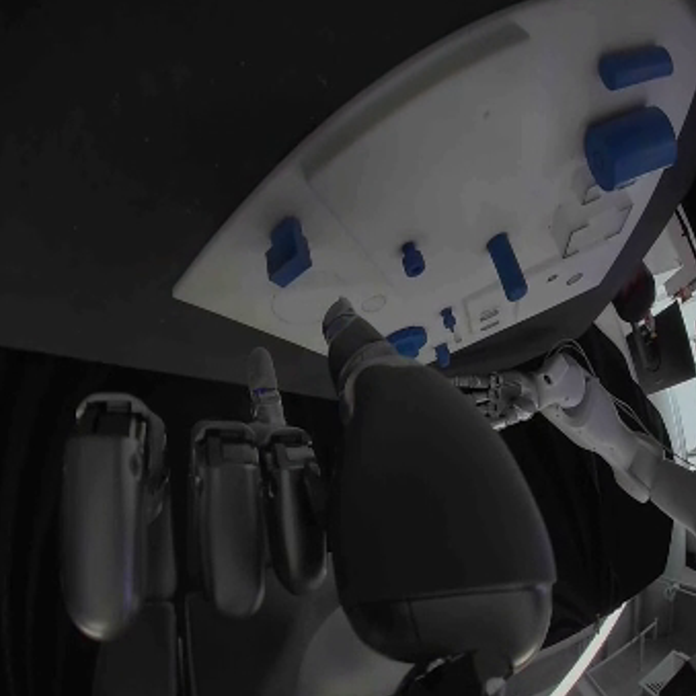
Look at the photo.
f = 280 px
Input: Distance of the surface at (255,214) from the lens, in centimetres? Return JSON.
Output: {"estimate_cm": 13.6}
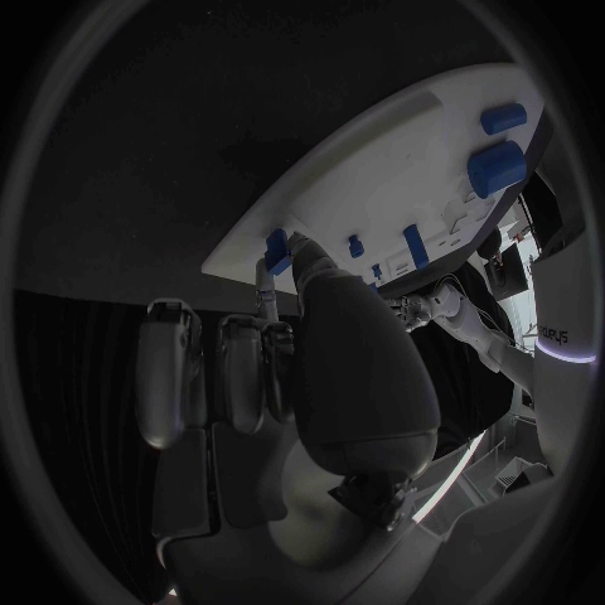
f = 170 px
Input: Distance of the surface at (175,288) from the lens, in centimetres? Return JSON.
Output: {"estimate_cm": 17.7}
